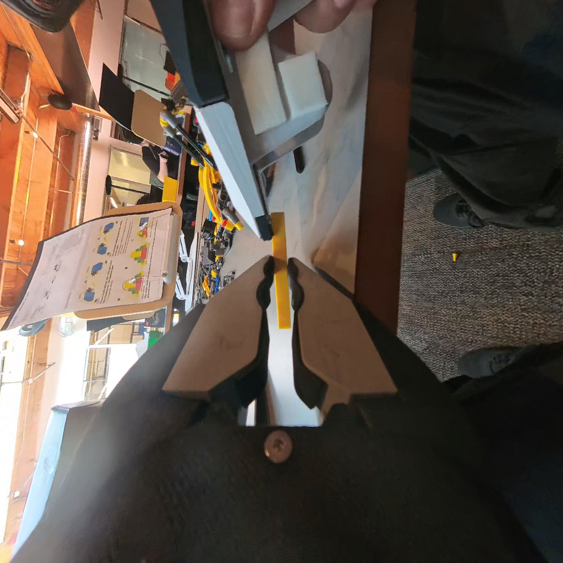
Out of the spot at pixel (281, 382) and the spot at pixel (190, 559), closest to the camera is the spot at pixel (190, 559).
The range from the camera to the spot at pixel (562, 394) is 14.3 cm.
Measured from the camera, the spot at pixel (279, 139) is 11.2 cm away.
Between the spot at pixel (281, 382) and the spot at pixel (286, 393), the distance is 0.9 cm.
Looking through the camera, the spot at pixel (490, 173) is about 35.7 cm away.
